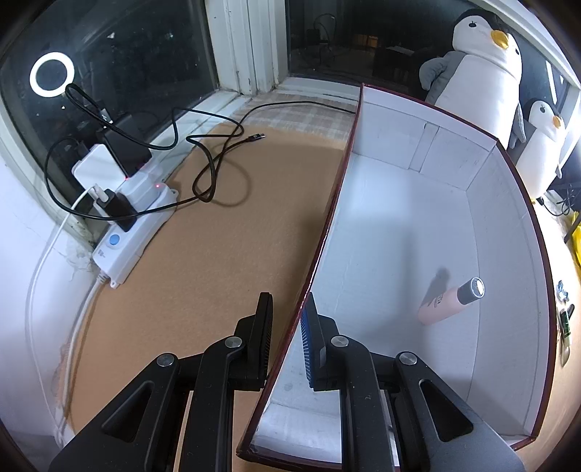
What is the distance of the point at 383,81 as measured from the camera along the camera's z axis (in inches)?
18.55

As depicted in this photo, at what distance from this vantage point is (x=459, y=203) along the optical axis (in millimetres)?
233

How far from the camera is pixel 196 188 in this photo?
0.256 m

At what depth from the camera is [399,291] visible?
0.592 ft

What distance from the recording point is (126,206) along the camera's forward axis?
0.603 ft

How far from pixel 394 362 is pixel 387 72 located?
69.7cm

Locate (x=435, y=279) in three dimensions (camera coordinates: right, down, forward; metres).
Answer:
(0.147, 0.038, 0.183)

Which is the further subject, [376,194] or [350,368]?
[376,194]

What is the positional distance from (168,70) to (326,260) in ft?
1.206

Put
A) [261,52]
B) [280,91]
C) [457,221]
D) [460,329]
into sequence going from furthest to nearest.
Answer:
[280,91] > [261,52] > [457,221] > [460,329]

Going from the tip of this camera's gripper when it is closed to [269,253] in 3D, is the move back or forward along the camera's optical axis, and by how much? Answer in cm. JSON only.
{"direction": "forward", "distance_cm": 7.8}

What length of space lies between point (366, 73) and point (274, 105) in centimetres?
37.7

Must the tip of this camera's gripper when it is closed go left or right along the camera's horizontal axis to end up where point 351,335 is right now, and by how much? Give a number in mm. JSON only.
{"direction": "right", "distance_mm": 53}

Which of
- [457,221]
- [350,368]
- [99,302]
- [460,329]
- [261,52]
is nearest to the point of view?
[350,368]

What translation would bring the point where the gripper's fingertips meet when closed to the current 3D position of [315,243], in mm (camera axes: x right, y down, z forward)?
(28, -32, 81)

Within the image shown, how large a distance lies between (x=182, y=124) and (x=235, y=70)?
162mm

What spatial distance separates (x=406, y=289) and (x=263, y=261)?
0.446 feet

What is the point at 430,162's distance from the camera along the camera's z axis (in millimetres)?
236

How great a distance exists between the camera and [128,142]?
0.570 ft

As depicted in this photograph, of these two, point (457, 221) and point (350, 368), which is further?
point (457, 221)

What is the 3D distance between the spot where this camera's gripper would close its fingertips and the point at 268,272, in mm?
70

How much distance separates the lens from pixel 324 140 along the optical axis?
297mm

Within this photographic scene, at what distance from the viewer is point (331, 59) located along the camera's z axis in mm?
511

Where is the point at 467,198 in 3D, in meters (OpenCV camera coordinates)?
(0.256, -0.061, 0.236)

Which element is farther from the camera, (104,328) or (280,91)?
(280,91)

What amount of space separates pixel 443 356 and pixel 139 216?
1.090 feet

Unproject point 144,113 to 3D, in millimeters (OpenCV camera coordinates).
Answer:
(-214, -193, 245)
